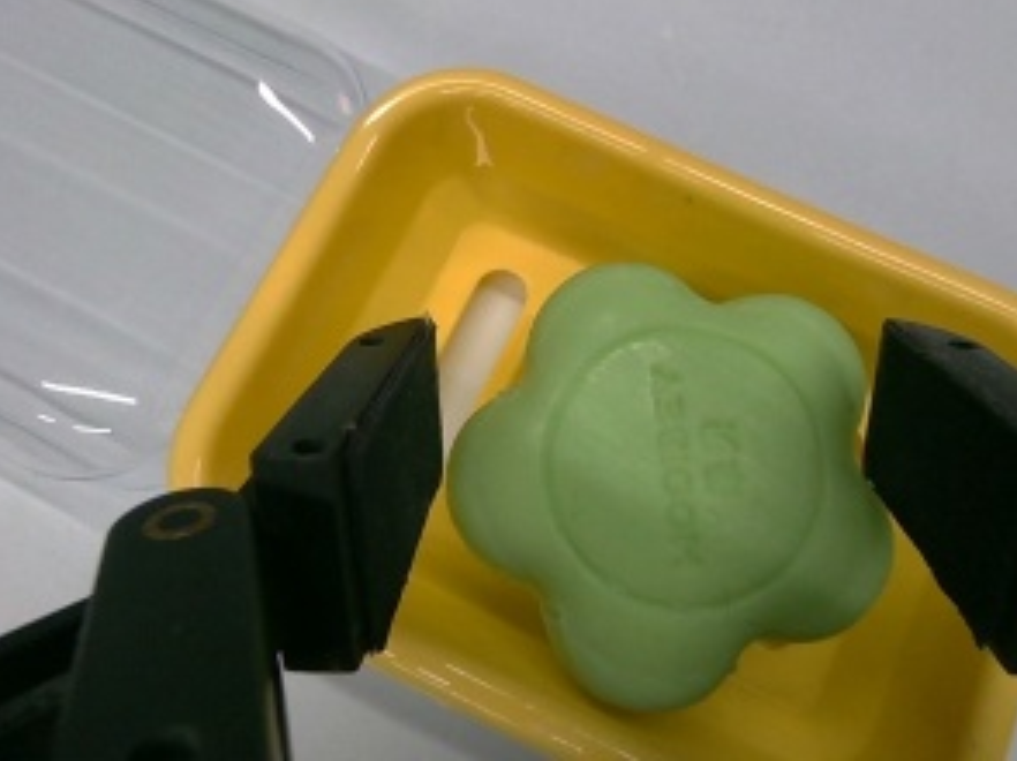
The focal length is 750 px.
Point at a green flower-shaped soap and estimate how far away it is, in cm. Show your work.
Position in the image: (658, 492)
Opposite edges: (490, 558), (863, 376)
Size in pixels = sqrt((863 - 490)**2 + (558 - 376)**2) = 415 px
Physical size ~ 5.7 cm
Distance = focal length * physical size / size in pixels = 750 * 5.7 / 415 = 10.3 cm
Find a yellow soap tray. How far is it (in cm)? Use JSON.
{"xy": [492, 191], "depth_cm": 14.4}
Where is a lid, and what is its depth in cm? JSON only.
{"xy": [105, 126], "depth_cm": 16.3}
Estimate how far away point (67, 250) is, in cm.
15.6
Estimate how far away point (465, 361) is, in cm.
14.6
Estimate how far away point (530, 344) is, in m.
0.113
